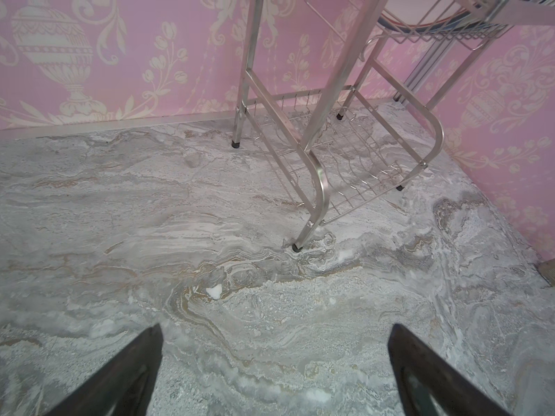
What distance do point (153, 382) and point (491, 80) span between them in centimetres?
88.9

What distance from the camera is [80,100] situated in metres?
0.386

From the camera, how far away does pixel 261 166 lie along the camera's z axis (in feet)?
1.509

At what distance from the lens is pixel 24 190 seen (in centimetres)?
31.8

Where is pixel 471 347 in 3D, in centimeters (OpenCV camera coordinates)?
(31.9, 21.5, 39.1)

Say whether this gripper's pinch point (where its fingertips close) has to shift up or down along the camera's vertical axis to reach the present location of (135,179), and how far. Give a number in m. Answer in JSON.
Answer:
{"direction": "up", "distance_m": 0.092}

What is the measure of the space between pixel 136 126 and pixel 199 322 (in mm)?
342

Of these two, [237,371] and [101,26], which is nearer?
[237,371]

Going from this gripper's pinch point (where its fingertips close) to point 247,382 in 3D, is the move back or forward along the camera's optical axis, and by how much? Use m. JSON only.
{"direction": "forward", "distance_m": 0.188}

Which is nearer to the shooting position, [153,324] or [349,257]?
[153,324]

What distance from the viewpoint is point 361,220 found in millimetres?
464

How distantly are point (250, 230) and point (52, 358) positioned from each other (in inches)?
10.36

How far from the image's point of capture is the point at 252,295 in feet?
1.099

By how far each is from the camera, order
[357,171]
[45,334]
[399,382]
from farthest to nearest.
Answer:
[357,171] → [45,334] → [399,382]

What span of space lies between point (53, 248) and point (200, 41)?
0.365 meters

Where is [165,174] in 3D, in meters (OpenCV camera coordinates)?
(-0.188, -0.054, 0.392)

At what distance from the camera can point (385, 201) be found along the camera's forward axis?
1.670 ft

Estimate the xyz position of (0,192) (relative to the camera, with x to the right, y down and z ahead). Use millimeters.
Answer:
(-371, -20, 308)

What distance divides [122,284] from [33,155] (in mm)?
241

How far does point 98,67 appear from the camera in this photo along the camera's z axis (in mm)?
361

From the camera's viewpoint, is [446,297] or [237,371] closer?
[237,371]

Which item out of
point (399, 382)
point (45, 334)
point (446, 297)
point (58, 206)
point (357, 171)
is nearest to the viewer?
point (399, 382)

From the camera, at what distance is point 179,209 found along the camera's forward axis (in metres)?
0.368

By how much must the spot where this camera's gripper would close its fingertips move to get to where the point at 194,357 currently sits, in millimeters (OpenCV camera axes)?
(-97, 117, 186)

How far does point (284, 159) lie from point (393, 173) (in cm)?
27.9

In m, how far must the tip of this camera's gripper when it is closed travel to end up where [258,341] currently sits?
0.243

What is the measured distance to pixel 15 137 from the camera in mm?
352
